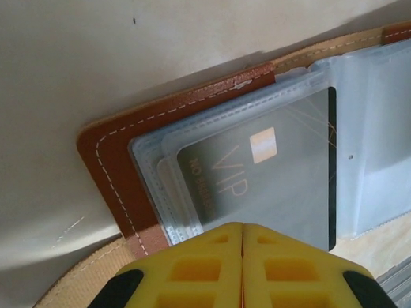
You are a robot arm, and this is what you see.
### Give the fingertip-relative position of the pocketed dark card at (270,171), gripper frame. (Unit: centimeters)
Right by 0.9 cm, up by 1.3 cm, forward by 1.7 cm.

